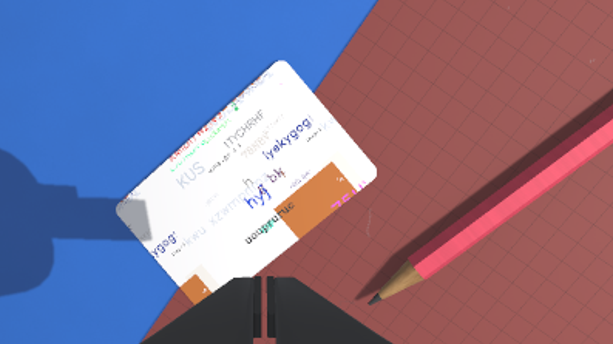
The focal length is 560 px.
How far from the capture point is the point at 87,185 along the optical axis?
0.211 meters

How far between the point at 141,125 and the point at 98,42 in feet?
0.113

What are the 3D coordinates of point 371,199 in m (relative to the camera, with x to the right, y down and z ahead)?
(0.023, 0.010, 0.204)

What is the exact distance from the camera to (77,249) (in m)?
0.214

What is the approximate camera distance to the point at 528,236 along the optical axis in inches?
7.96

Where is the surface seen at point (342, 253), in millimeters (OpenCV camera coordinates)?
(13, 30, 207)

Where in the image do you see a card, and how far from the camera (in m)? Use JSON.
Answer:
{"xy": [246, 185], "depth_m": 0.205}

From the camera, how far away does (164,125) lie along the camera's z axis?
0.207m

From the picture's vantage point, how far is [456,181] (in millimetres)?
201

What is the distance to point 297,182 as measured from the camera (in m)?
0.204

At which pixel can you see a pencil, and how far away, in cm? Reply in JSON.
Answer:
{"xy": [575, 151], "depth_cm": 18.9}

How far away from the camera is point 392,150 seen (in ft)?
0.661

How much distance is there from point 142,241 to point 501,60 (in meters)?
0.143

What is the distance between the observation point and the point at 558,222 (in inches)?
7.91
